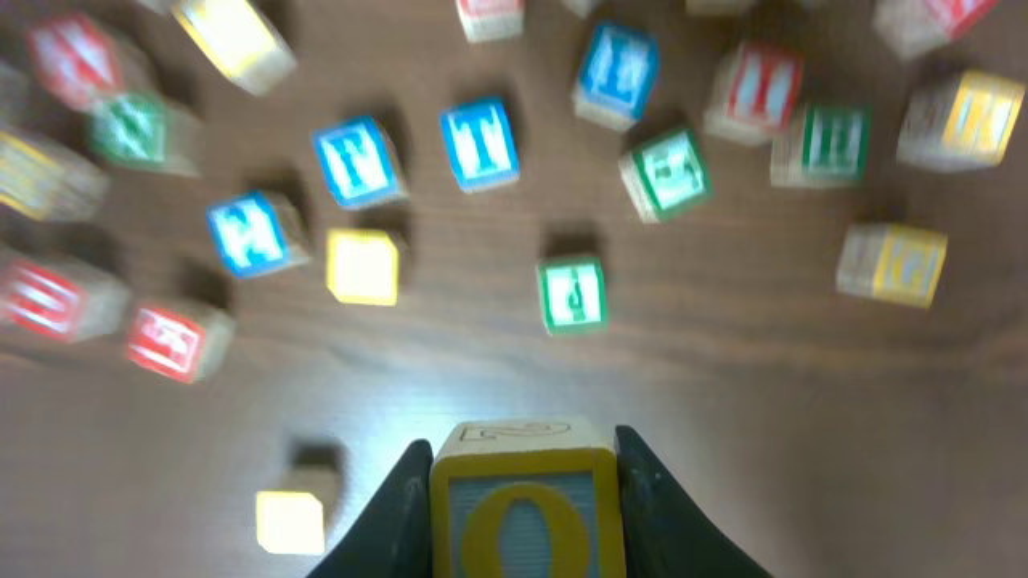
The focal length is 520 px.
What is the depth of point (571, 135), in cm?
27.4
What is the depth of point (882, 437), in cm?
28.9
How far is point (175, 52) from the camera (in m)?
0.271
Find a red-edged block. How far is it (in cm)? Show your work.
Position in the image: (768, 71)
Edges: (756, 124), (775, 49)
Apparent size = √((775 - 756)² + (124 - 49)²) = 77 px
True size ≈ 3.5 cm
Distance from the camera = focal length × true size / apparent size = 520 × 3.5 / 77 = 23.6 cm
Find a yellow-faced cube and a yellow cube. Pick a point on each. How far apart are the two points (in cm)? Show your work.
Yellow-faced cube: at (893, 256), depth ≈ 24.8 cm
Yellow cube: at (362, 249), depth ≈ 24.9 cm
Difference across the image ≈ 25.5 cm
Depth difference = 24.9 - 24.8 = 0.1 cm
Total distance = √(difference across the image² + depth difference²) = √(25.5² + 0.1²) = 25.5 cm
